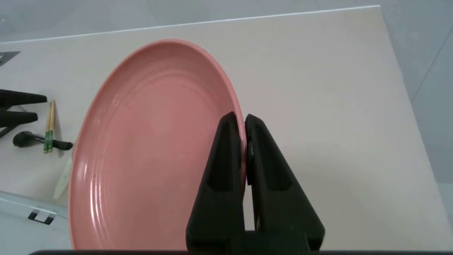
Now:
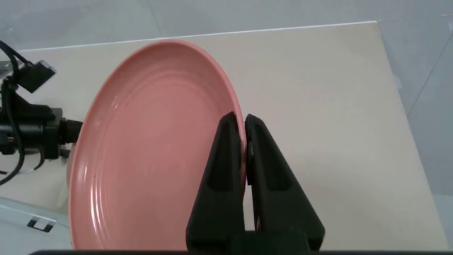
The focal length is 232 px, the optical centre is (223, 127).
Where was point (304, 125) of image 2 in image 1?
[303, 114]
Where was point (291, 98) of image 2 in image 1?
[291, 88]
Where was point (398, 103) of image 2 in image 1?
[401, 92]
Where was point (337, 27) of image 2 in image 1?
[339, 14]
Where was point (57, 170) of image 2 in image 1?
[53, 162]
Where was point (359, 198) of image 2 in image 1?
[359, 189]
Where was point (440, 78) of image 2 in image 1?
[445, 66]
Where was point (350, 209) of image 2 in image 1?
[349, 200]
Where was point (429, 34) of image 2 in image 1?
[435, 19]
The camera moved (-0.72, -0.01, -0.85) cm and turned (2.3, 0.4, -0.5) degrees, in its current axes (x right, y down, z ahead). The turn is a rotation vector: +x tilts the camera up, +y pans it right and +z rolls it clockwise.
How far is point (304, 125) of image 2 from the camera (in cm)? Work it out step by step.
In image 1: (303, 114)
Lens distortion: small
Corrected for the turn = (303, 114) rotated by (-2.3, -0.4, 0.5) degrees = (301, 124)
Parallax in x = 301 - 304 = -3 px, too small to triangulate
Depth ≈ 38.5 cm
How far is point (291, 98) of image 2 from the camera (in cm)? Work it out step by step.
In image 1: (291, 88)
Lens distortion: small
Corrected for the turn = (291, 88) rotated by (-2.3, -0.4, 0.5) degrees = (289, 98)
Parallax in x = 289 - 291 = -2 px, too small to triangulate
Depth ≈ 43.4 cm
